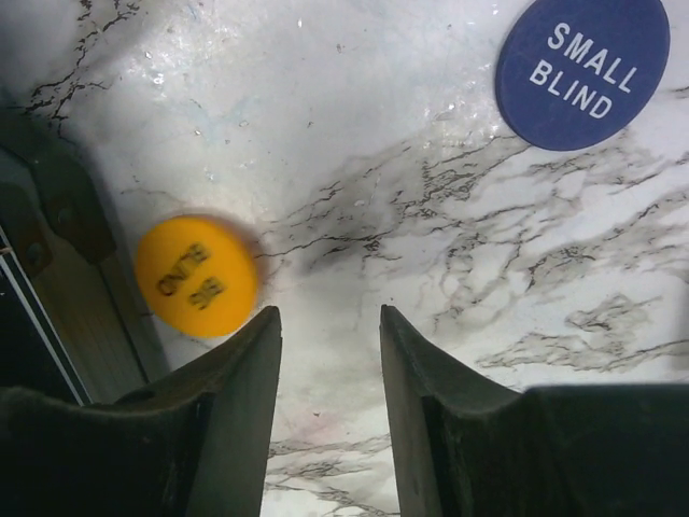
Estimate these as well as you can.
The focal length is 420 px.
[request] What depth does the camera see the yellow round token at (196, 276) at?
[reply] 16cm or so.
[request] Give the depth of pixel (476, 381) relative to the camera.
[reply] About 8cm.
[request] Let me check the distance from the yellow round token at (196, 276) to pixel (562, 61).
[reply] My estimate is 14cm.
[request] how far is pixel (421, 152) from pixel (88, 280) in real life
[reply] About 12cm.
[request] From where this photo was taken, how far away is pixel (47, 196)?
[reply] 12cm, roughly.
